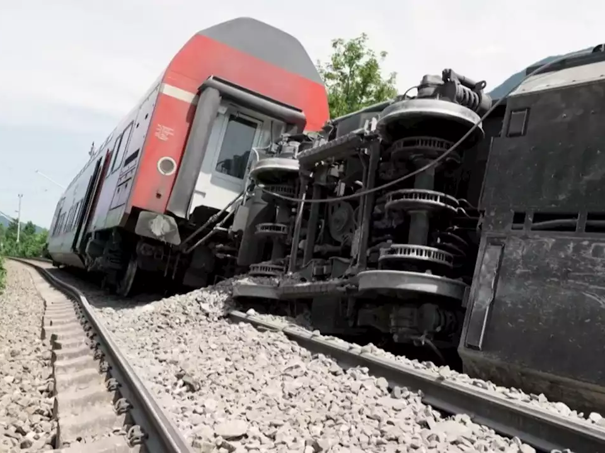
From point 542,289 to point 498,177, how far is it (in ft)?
3.04

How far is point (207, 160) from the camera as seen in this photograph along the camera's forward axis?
9.38m

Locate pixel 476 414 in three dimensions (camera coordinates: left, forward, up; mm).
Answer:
(-870, 2950, -945)

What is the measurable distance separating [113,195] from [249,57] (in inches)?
145

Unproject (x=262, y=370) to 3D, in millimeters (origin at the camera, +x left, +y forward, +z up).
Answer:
(281, 4197, -1012)

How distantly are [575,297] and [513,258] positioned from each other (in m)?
0.52

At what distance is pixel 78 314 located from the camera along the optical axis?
8292 mm

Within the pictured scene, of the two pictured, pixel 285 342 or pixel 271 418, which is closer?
pixel 271 418

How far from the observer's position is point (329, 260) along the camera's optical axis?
618 cm

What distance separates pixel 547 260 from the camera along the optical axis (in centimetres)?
362

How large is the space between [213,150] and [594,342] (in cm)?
718

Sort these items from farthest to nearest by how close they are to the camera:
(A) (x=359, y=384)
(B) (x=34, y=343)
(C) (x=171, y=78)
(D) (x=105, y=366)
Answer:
(C) (x=171, y=78)
(B) (x=34, y=343)
(D) (x=105, y=366)
(A) (x=359, y=384)

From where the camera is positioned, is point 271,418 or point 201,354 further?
point 201,354

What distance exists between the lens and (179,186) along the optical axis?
30.1 ft

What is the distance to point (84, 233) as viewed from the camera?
14098mm

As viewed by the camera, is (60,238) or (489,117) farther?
(60,238)

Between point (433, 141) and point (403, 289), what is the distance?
137 centimetres

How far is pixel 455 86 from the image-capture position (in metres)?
4.99

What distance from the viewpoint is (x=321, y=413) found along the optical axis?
3159 mm

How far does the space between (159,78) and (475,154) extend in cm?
605

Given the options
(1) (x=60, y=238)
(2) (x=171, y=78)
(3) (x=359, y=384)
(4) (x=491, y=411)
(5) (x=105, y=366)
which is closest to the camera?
(4) (x=491, y=411)

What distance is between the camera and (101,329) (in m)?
5.91

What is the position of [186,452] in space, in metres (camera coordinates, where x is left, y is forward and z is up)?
(0.49, 2.52, -0.95)
